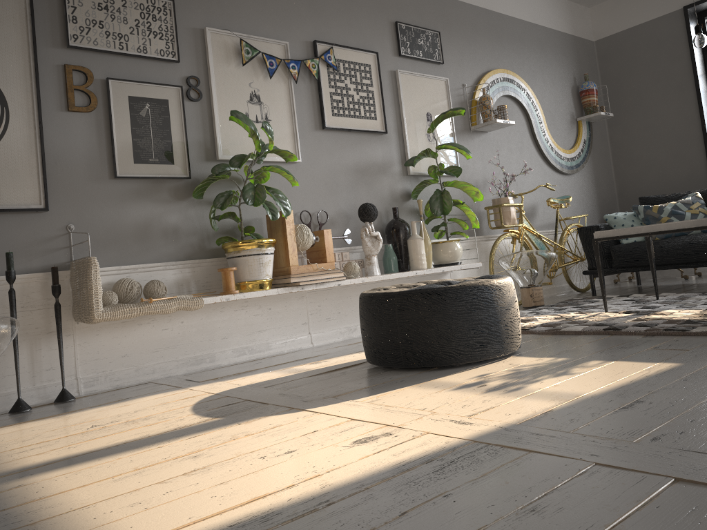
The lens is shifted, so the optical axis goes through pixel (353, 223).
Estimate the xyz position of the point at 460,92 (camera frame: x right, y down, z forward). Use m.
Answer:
(0.89, -1.09, 5.08)

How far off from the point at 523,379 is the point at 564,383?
0.16 metres

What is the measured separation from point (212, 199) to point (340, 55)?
4.79ft

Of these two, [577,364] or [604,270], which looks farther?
[604,270]

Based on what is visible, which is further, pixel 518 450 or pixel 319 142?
pixel 319 142

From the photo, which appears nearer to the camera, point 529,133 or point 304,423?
point 304,423

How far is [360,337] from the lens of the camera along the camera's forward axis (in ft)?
13.0

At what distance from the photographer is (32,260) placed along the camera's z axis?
286cm

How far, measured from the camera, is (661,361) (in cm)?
218

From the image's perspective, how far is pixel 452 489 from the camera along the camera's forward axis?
120cm

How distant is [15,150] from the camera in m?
2.85

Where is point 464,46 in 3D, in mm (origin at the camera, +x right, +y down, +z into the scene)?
(942, -1503, 5193)

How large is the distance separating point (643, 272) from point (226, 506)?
20.0 ft

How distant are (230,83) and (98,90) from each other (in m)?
0.77

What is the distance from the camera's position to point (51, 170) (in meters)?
2.96

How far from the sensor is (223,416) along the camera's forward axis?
2097mm

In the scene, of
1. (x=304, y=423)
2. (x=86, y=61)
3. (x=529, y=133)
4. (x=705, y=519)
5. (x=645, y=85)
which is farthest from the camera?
(x=645, y=85)

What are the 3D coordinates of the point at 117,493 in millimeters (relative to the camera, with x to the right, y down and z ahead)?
(-549, 627, 1418)

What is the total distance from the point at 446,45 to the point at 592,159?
7.53 ft

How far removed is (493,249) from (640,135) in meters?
2.72

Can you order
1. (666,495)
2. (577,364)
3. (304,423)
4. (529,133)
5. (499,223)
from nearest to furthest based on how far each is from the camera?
(666,495) → (304,423) → (577,364) → (499,223) → (529,133)

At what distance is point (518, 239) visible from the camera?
5.01 metres

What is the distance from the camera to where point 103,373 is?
299cm
